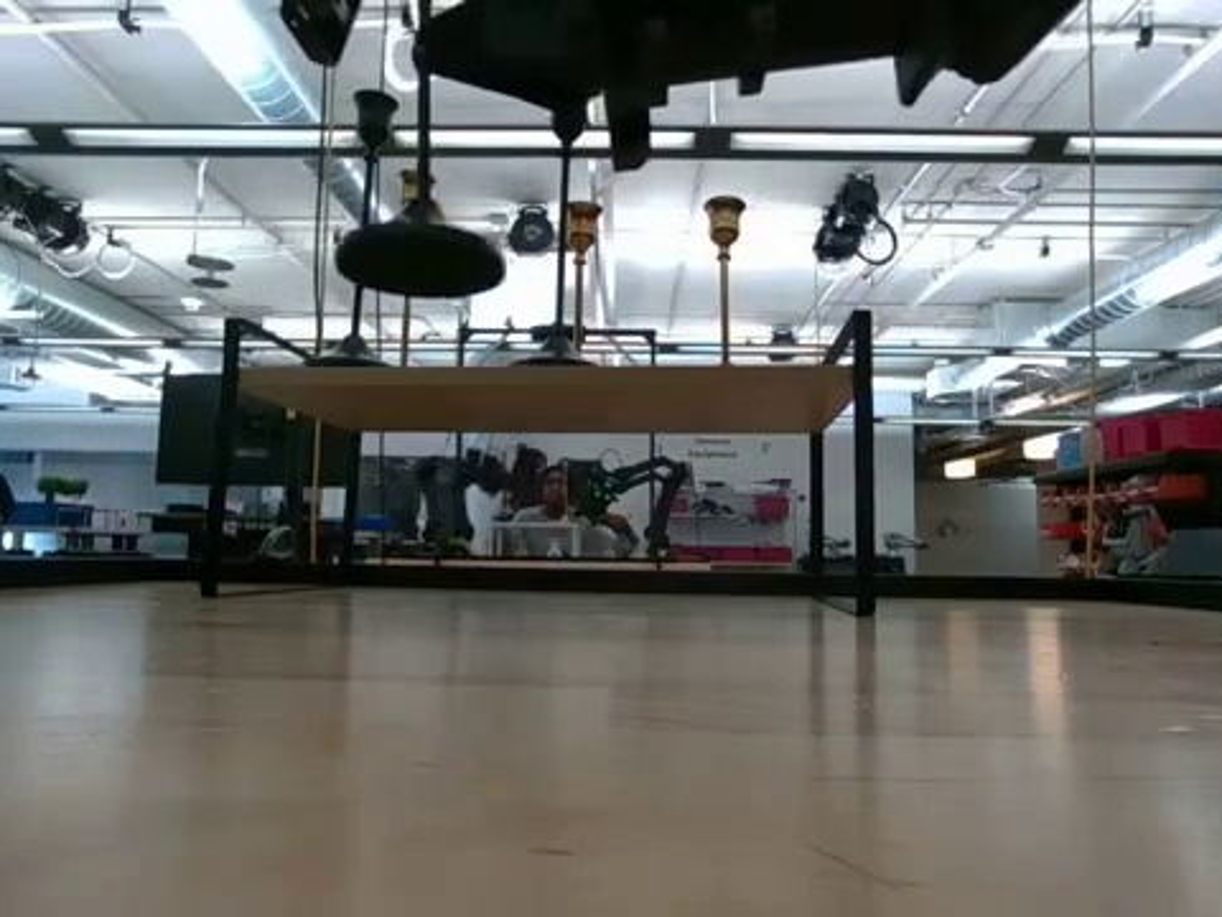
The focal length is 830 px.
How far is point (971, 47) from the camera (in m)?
0.36
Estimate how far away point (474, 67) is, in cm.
35.0
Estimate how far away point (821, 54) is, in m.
0.34
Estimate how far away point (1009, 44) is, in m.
0.35
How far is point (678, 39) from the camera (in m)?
0.33
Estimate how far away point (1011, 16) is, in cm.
33.5
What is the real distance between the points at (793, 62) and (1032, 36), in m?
0.10
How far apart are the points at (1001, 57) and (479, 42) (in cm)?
22.4
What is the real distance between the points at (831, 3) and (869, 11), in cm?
1.6
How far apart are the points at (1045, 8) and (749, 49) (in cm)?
11.7
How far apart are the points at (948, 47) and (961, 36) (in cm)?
0.7
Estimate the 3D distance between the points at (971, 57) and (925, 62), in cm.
5.6
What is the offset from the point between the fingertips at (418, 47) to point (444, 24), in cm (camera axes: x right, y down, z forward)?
1.3, -0.6, -0.8
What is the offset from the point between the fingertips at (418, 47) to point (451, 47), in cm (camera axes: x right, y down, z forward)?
1.6, 0.5, -1.0
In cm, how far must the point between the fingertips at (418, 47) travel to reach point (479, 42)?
3.2
